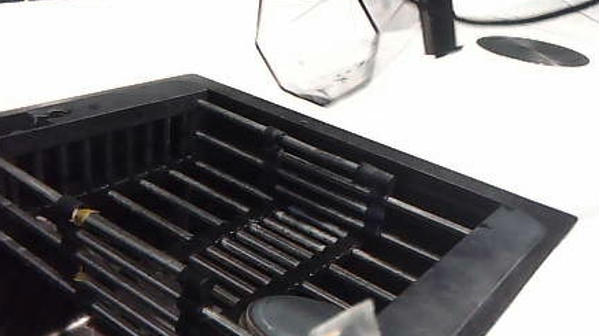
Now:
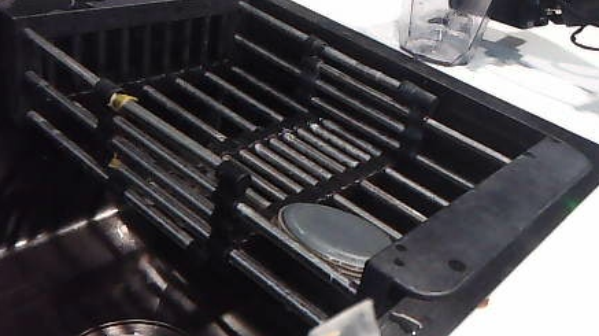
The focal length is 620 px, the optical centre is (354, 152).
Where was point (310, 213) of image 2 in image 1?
[278, 306]
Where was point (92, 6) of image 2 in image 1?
[52, 122]
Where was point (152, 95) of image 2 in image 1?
[117, 200]
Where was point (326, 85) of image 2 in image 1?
[288, 173]
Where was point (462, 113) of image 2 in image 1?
[420, 189]
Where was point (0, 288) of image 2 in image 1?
out of view
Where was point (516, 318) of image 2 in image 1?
out of view
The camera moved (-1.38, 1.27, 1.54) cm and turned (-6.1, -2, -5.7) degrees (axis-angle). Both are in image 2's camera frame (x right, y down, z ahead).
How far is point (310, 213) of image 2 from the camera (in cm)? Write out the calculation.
Match in image 1: (278, 306)
Lens distortion: small
Corrected for the turn = (278, 306) rotated by (6.1, 2, 5.7) degrees = (290, 230)
Parallax in x = 290 - 310 = -20 px
Pixels from centre = 290 - 354 = -64 px
Depth = (focal length × move right - pixels from centre × move ahead) / parallax = (620 × (-1.38) - (-64) × 1.54) / (-20) = (-855.6 - (-98.56)) / (-20) = -757.04 / (-20) = 37.9 cm
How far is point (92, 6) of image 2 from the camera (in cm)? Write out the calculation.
Match in image 1: (52, 122)
Lens distortion: small
Corrected for the turn = (52, 122) rotated by (6.1, 2, 5.7) degrees = (82, 27)
Parallax in y = 27 - 6 = 21 px
Pixels from centre = 27 - 152 = -125 px
Depth = (focal length × move down - pixels from centre × move ahead) / parallax = (620 × 1.27 - (-125) × 1.54) / 21 = (787.4 - (-192.5)) / 21 = 979.9 / 21 = 46.7 cm
